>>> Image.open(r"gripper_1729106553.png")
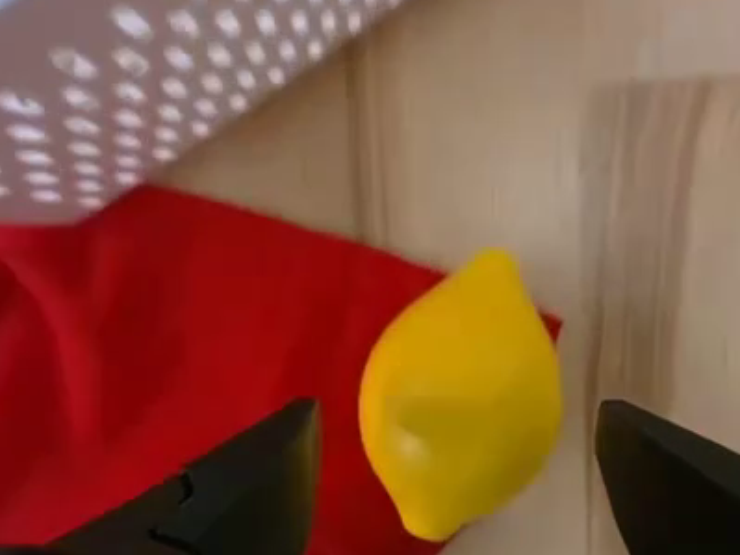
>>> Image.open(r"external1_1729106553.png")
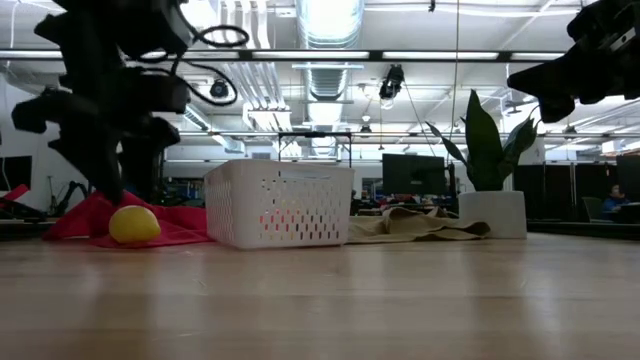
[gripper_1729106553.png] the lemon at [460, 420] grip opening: 4.7 cm.
